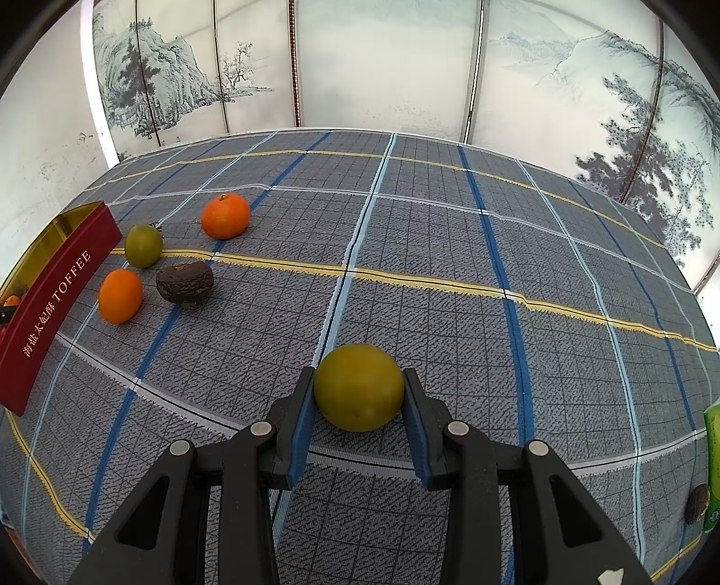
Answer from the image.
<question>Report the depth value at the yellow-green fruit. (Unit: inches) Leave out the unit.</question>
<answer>3.7</answer>
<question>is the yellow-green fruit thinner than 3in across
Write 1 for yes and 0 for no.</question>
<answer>1</answer>
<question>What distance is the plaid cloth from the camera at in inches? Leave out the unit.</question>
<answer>7.4</answer>
